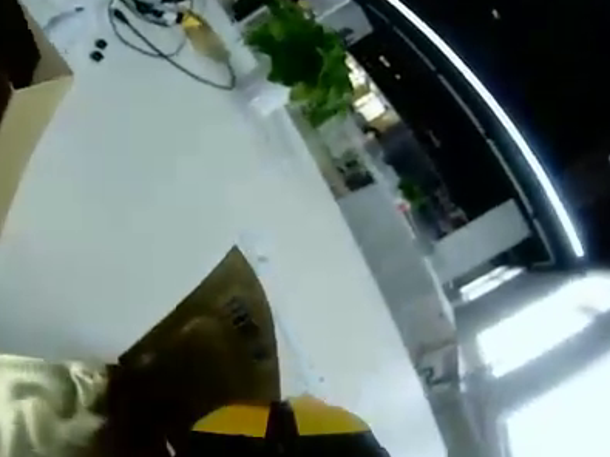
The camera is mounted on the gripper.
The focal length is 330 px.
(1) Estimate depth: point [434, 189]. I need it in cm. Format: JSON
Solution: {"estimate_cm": 528}
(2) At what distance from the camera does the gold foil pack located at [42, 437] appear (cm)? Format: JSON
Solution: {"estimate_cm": 11}
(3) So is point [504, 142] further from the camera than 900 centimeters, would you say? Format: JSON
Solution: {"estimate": false}
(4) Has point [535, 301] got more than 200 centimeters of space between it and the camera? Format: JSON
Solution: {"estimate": true}
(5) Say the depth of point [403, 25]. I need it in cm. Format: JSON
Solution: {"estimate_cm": 436}
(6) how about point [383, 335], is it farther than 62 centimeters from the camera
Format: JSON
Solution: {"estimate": true}
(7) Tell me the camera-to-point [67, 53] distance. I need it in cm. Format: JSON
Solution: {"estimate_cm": 31}
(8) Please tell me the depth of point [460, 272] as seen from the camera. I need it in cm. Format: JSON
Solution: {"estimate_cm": 529}
